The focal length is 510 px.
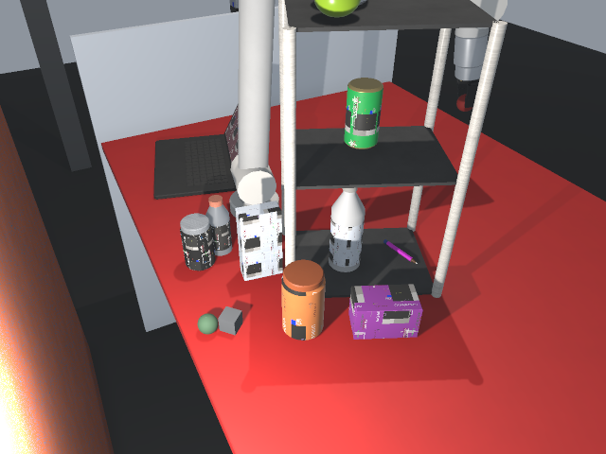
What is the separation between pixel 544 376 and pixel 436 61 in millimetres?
613

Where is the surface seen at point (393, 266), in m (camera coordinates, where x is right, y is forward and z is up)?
(0.199, 1.134, -0.087)

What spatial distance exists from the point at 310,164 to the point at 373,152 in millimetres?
131

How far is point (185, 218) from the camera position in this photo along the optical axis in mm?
1080

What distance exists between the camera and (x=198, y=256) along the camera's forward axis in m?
1.090

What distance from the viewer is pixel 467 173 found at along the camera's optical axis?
887 millimetres

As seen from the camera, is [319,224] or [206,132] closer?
[319,224]

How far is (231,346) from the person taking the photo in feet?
3.130

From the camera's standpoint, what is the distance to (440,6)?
0.823 m

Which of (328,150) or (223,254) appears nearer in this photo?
(328,150)

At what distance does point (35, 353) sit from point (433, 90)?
34.24 inches

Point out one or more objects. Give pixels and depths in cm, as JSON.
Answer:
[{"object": "cube", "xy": [230, 321], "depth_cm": 95.9}, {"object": "bottle", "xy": [220, 225], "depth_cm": 111.3}, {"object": "jar", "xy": [197, 241], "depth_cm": 106.5}, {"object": "laptop", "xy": [196, 164], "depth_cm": 147.2}]

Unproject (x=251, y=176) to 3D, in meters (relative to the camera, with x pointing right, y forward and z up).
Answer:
(-0.122, 1.194, 0.119)

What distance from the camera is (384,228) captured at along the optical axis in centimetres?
124.5

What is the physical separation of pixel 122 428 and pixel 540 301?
1444mm

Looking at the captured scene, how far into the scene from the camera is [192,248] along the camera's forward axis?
1075 millimetres

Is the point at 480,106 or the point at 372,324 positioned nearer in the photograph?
the point at 480,106

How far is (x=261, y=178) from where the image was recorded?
3.954 feet
